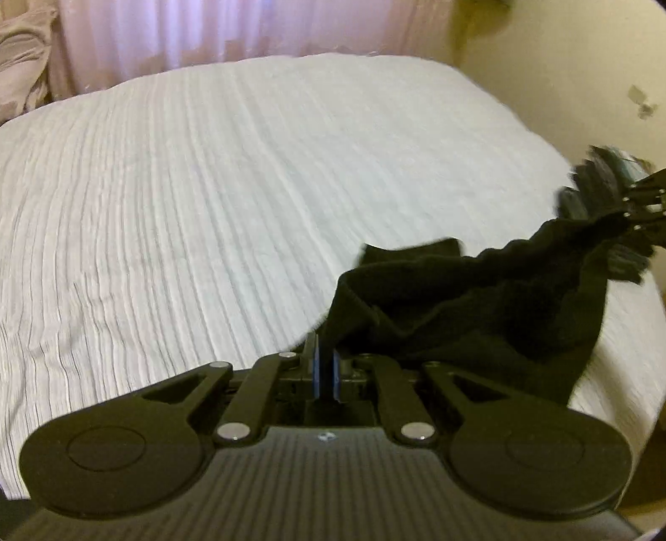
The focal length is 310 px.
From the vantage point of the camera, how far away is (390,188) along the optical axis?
0.525 metres

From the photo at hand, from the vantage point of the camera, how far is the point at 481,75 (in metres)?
1.522

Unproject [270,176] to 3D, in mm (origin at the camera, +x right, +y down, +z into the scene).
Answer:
(-104, -156, 494)

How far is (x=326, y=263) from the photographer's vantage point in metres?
0.412

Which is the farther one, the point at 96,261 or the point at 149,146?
the point at 149,146

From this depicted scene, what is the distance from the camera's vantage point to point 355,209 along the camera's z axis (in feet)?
1.576

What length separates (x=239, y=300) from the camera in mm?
363

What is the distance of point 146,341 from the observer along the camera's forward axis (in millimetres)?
307

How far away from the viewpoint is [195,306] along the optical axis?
13.65 inches

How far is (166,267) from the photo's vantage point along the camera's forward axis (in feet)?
1.208

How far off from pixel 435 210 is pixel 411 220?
62mm

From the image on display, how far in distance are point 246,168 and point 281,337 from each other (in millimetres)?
307

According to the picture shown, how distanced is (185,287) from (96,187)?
0.967 feet

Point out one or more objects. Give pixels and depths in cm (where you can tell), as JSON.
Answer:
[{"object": "cream wall", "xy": [585, 81]}, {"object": "black garment", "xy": [471, 307]}, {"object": "white ribbed cover", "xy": [227, 198], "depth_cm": 45.4}]

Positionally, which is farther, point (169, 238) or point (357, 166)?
point (357, 166)

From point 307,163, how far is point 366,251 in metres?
0.214

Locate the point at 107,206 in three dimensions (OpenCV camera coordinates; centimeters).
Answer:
(-36.9, -10.7, 40.5)
